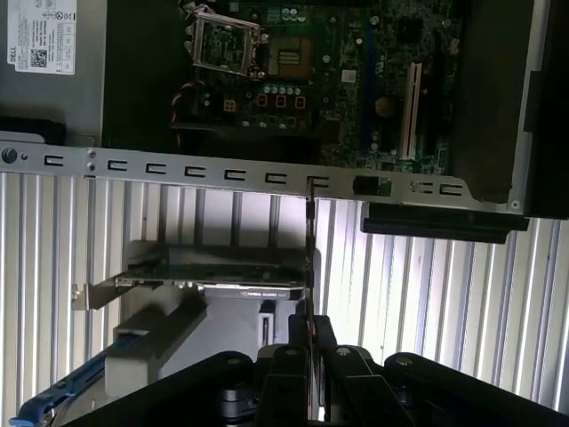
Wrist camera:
### How far is the metal bracket seen at (100, 293) from me, looking through this camera in cm? A rough figure will do.
Around 26 cm

### What's the z-distance of point (32, 266) from the camera in cm? A rough figure will do.
Around 38 cm

### What's the camera depth reading for the motherboard seen at (338, 80) in cm? A rough figure will do.
Around 34 cm

### Do you think point (233, 284) or point (82, 43) is closer to the camera?
Point (82, 43)

### Point (188, 266) is how far from the camera in cm? A rough figure will do.
Around 34 cm

### Could you work out the distance between the metal bracket seen at (100, 293) and point (82, 43) in cm? A rough figure will do.
Around 17 cm

